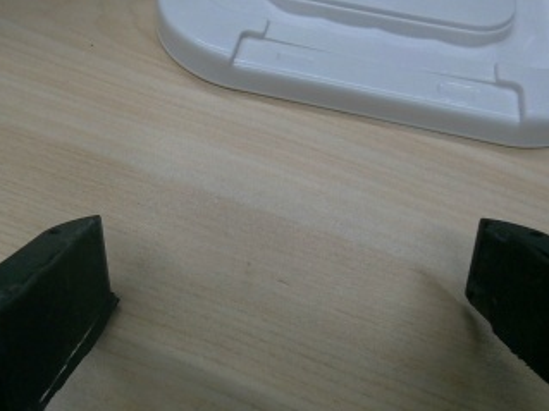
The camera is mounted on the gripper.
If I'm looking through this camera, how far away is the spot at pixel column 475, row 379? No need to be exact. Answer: 9 centimeters
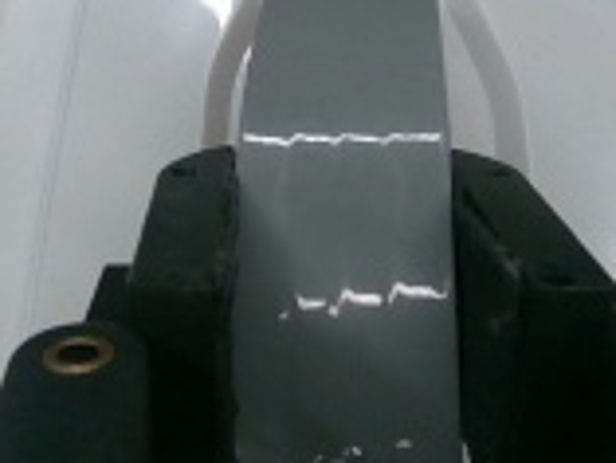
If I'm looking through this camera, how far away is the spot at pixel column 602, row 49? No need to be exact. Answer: 16 centimeters
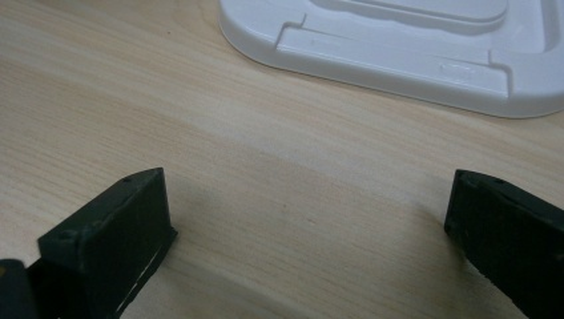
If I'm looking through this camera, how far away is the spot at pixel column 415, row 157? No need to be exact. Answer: 11 centimeters
